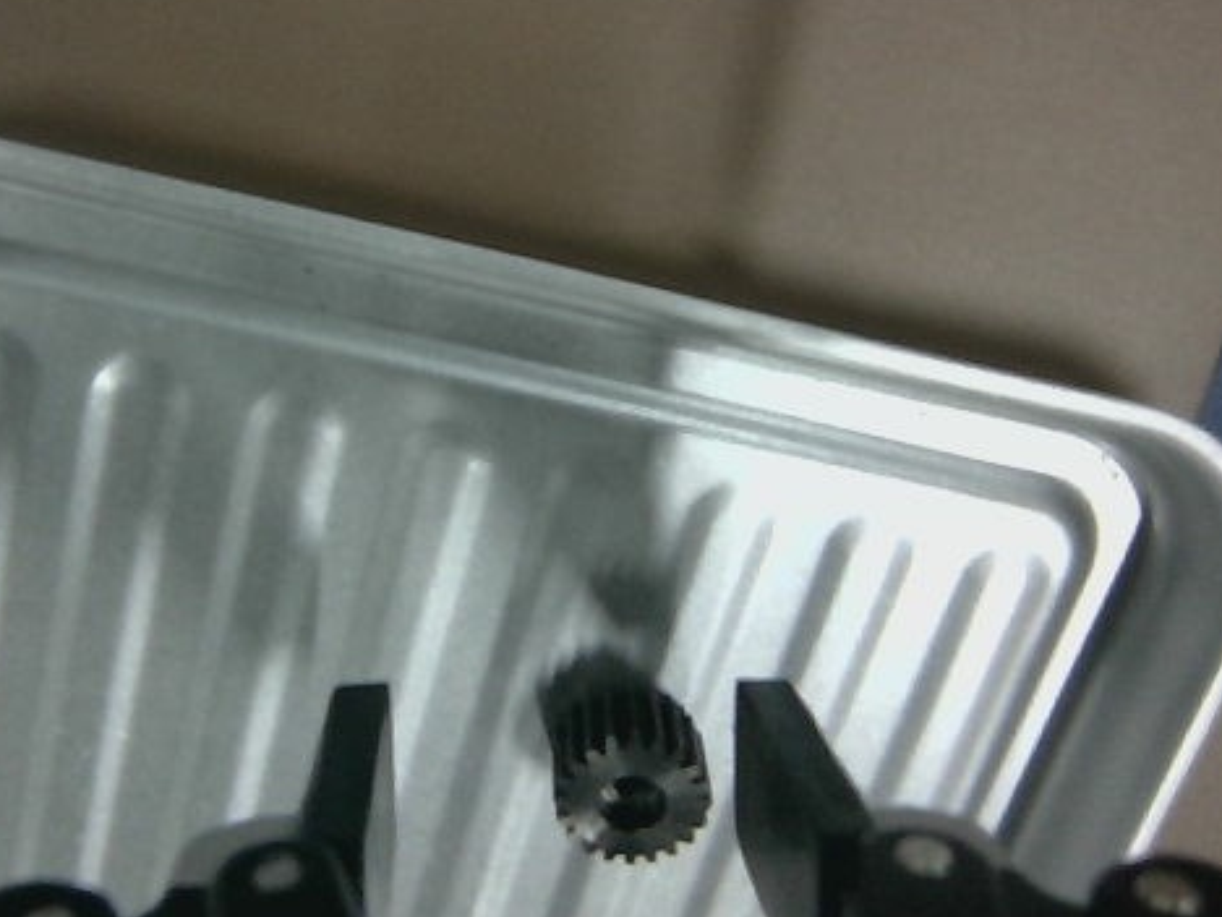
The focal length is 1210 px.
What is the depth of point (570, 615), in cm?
16.5
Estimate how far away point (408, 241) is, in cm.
14.8
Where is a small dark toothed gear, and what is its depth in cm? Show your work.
Location: (633, 787)
Opposite edges: (616, 683), (641, 859)
Size in pixels = sqrt((641 - 616)^2 + (859 - 683)^2) = 178 px
Actual size ≈ 2.3 cm
Distance = focal length * actual size / size in pixels = 1210 * 2.3 / 178 = 15.6 cm
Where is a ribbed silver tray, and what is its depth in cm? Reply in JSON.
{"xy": [87, 461], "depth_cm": 15.7}
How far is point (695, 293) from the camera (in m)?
0.154
